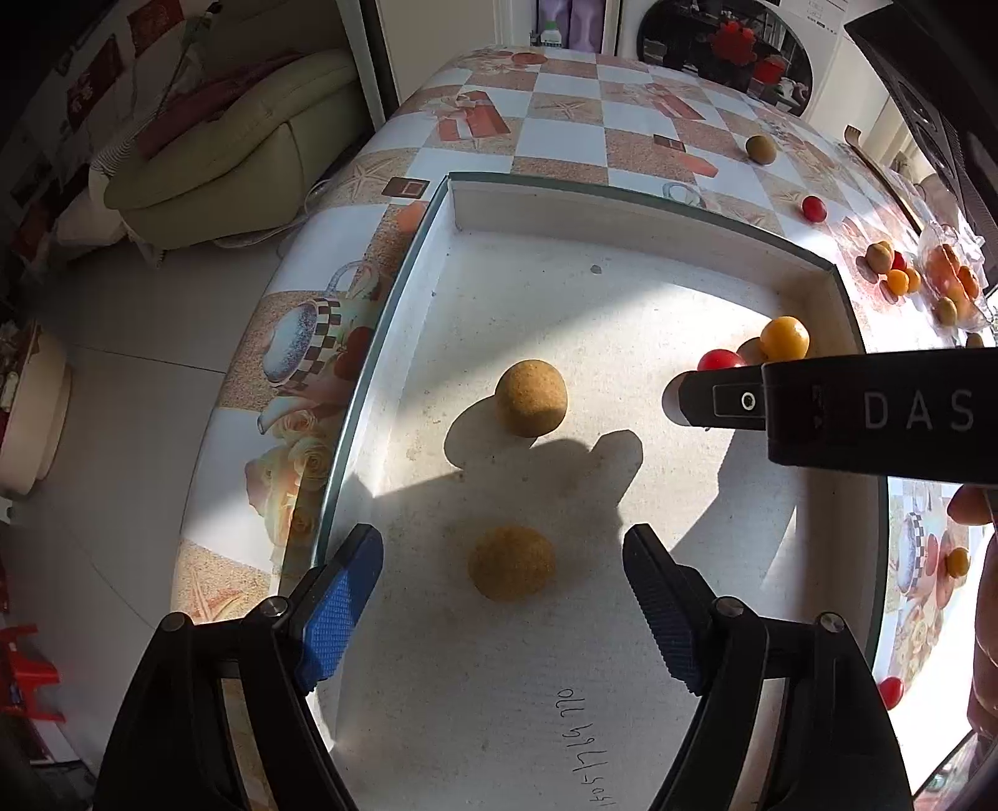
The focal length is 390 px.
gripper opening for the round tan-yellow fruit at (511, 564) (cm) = 2.6
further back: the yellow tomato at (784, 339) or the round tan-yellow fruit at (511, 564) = yellow tomato
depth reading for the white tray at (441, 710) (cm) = 11.1
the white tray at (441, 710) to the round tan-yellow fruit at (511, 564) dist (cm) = 6.8
